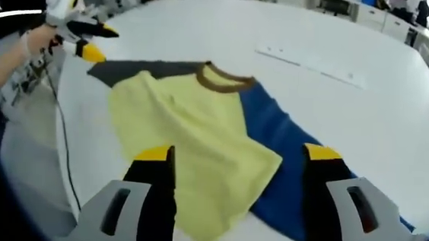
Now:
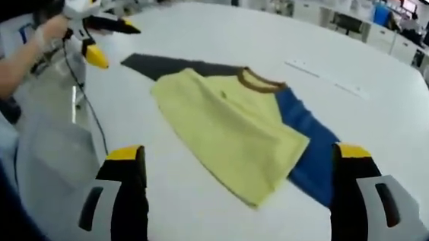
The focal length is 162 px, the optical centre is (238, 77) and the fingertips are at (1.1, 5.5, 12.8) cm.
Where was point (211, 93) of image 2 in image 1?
[157, 100]
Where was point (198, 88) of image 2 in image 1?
[147, 94]
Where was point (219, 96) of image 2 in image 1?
[166, 102]
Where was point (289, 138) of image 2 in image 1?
[253, 158]
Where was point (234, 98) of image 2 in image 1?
[184, 103]
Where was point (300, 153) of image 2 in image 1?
[268, 180]
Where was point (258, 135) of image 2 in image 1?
[210, 154]
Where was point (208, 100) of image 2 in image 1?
[155, 108]
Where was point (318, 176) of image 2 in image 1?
[290, 207]
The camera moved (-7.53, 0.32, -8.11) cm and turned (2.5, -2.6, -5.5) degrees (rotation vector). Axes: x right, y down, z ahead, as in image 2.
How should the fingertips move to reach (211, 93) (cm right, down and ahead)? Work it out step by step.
Same point in image 1: (157, 100)
Lens distortion: too large to triangulate
Depth by eye: about 34.3 cm
Right of the camera: about -5.6 cm
Down from the camera: about 3.6 cm
From the fingertips = (right, down, depth) - fingertips = (-5.6, 3.6, 34.3) - (1.1, 5.5, 12.8) = (-6.7, -1.9, 21.5) cm
Between the fingers? no
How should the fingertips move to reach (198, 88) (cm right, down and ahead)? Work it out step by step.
Same point in image 1: (147, 94)
Lens distortion: too large to triangulate
Depth by eye: about 36.8 cm
Right of the camera = (x - centre x) * depth / focal length = (198 - 238) * 36.8 / 162 = -9.1 cm
Down from the camera = (y - centre y) * depth / focal length = (88 - 77) * 36.8 / 162 = 2.5 cm
From the fingertips = (right, down, depth) - fingertips = (-9.1, 2.5, 36.8) - (1.1, 5.5, 12.8) = (-10.2, -3.0, 24.0) cm
Between the fingers? no
